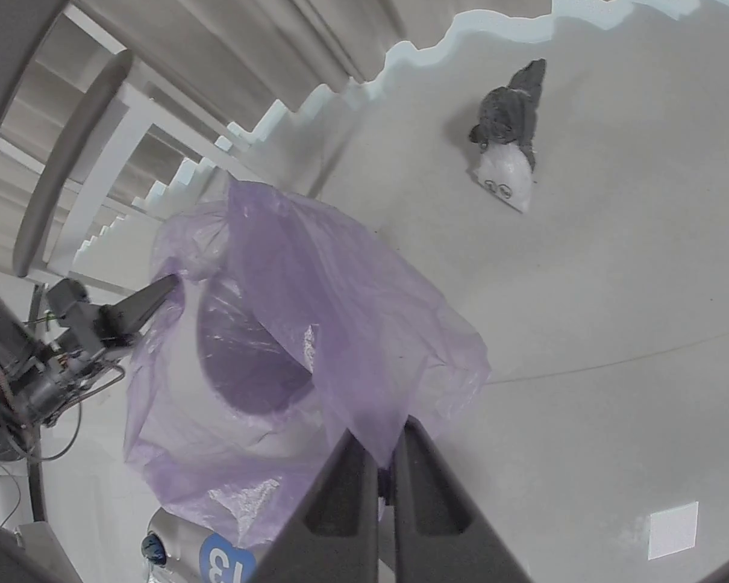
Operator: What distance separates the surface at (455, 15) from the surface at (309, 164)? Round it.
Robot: Approximately 51 cm.
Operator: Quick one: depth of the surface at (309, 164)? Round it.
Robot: Approximately 69 cm.
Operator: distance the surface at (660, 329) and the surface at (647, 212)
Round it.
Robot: Approximately 17 cm.
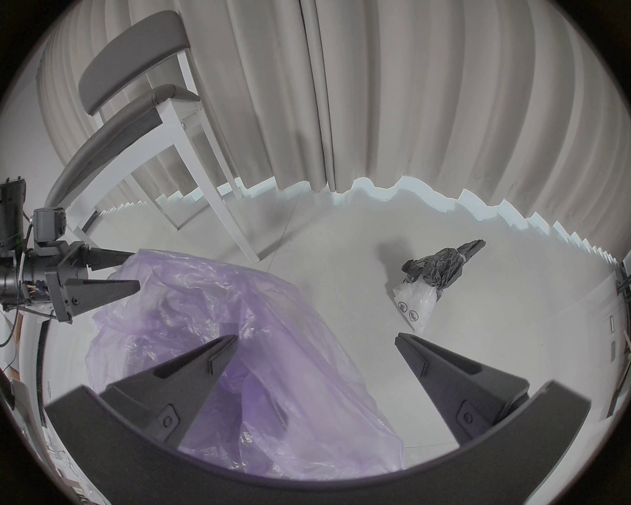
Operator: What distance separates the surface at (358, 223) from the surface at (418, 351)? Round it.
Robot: Approximately 48 cm.
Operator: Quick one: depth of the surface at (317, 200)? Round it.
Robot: Approximately 61 cm.
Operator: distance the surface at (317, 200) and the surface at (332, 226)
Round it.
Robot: Approximately 15 cm.
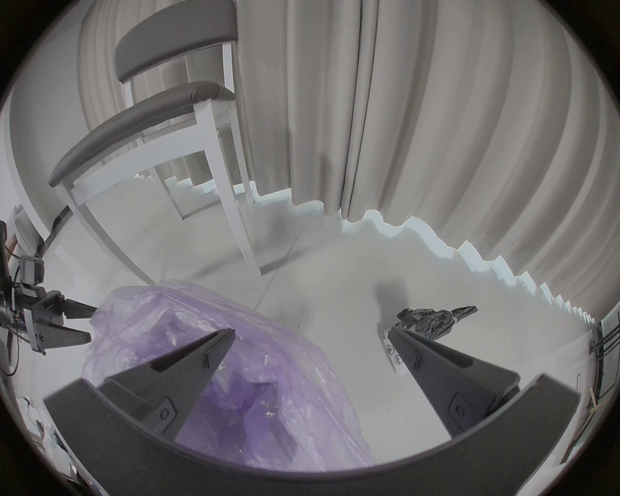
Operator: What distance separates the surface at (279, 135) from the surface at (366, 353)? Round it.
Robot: Approximately 73 cm.
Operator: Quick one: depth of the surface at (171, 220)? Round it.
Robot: Approximately 64 cm.
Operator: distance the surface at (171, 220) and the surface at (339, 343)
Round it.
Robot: Approximately 85 cm.
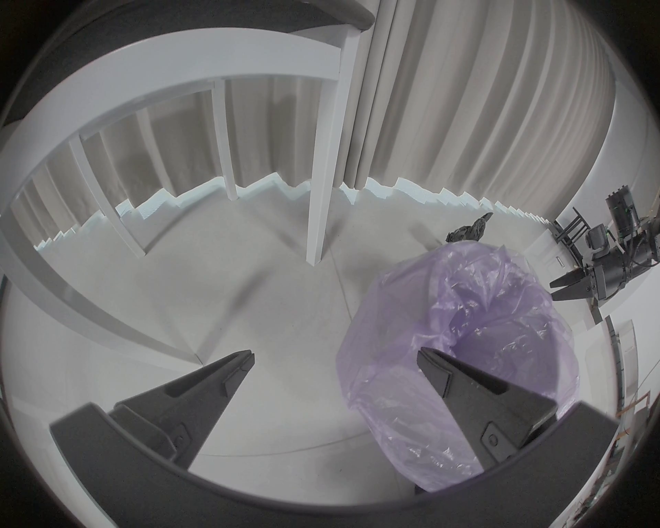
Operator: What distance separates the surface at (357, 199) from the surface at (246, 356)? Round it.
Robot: Approximately 64 cm.
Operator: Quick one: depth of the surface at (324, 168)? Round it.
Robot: Approximately 24 cm.
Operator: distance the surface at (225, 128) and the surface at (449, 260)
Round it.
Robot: Approximately 57 cm.
